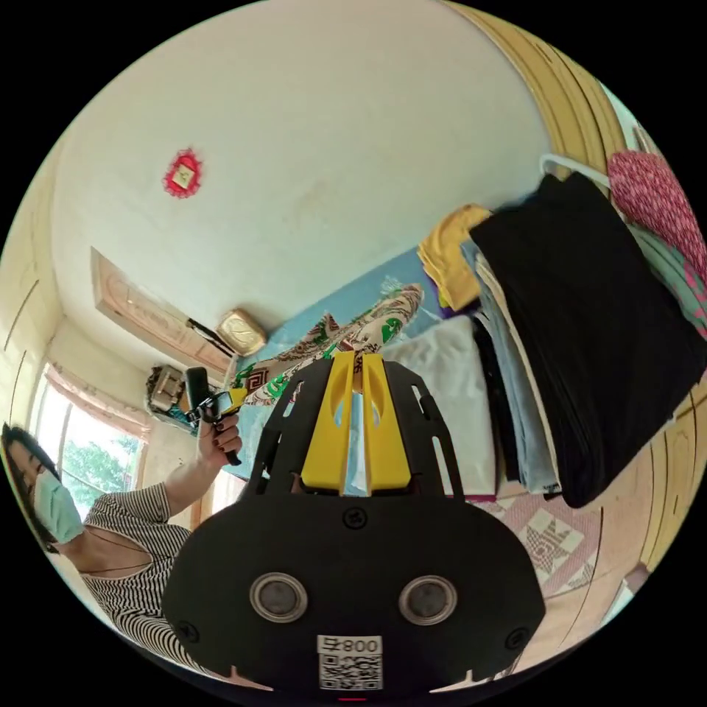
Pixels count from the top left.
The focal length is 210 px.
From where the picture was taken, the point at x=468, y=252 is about twenty-six centimetres away.
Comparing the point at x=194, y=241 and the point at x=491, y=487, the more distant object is the point at x=194, y=241.
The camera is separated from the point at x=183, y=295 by one hundred seventeen centimetres.
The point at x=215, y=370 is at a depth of two hundred twenty-eight centimetres.
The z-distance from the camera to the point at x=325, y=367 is ten centimetres.
